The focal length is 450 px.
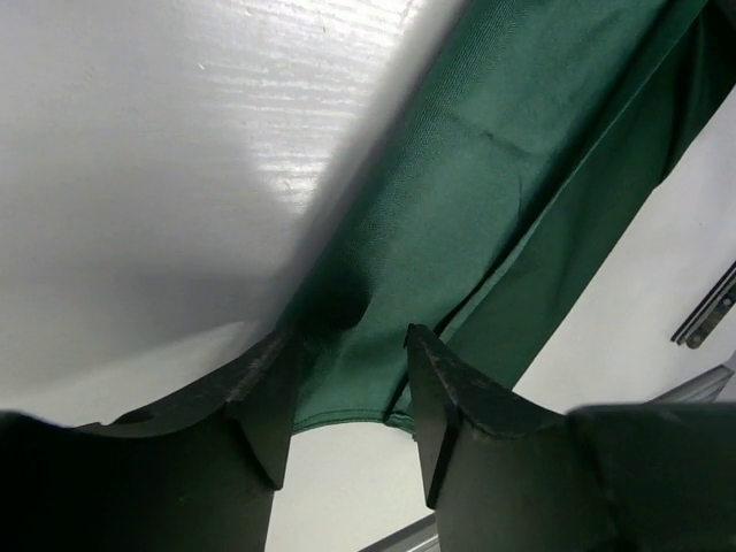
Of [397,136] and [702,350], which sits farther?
[702,350]

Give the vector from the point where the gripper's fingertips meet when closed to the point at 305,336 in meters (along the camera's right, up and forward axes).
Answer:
(-0.019, -0.004, 0.017)

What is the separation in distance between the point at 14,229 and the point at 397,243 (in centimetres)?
11.3

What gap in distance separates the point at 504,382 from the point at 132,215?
8.26 inches

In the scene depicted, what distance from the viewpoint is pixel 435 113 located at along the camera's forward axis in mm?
149

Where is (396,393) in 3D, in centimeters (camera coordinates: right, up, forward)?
(1.2, -5.3, 21.5)

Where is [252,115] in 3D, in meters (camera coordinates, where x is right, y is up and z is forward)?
(-0.032, 0.046, 0.123)

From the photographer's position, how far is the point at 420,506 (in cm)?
31.5

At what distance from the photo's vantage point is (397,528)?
0.310 m

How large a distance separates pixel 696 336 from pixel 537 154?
398 millimetres

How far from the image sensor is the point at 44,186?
105 millimetres

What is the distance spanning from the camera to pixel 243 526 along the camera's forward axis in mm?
78

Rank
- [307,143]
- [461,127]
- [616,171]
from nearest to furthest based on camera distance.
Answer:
[307,143]
[461,127]
[616,171]

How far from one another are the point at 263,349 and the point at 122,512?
0.068m

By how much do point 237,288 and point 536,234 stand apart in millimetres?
135

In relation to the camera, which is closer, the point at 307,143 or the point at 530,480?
the point at 530,480

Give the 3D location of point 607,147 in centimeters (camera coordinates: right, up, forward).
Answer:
(10.7, 6.1, 20.2)

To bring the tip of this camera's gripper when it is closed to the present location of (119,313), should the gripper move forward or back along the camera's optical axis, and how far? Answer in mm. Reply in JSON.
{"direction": "back", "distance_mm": 19}

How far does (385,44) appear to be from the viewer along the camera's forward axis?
133 millimetres

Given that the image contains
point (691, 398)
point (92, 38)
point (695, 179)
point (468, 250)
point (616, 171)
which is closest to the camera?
point (92, 38)

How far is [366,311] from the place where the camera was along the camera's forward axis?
6.90 inches

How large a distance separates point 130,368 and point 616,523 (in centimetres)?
14.4

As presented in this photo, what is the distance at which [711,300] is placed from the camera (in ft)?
1.424

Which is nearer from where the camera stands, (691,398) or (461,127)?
(461,127)

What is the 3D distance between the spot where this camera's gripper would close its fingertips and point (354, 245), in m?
0.030

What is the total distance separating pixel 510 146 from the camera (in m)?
0.176

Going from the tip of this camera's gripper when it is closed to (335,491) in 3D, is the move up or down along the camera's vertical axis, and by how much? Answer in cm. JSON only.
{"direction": "down", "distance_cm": 9.6}
